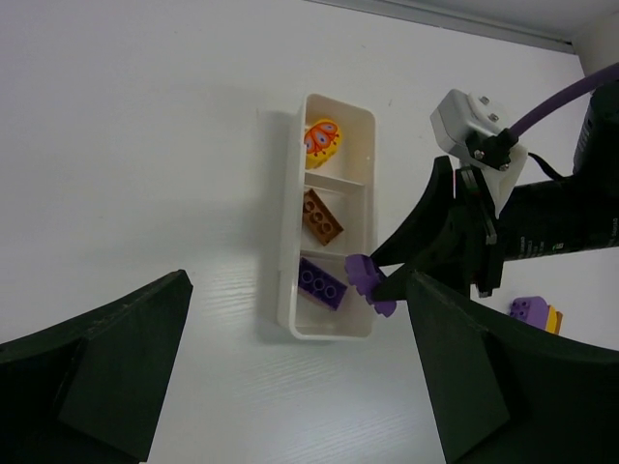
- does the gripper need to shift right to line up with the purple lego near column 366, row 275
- yes
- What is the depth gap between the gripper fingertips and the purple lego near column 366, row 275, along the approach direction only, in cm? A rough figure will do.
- 10 cm
